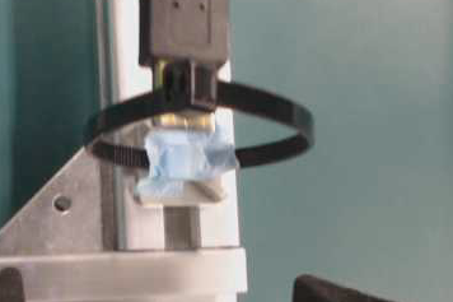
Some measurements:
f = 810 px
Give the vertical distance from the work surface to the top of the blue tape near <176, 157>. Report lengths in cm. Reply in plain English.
It reaches 3.9 cm.
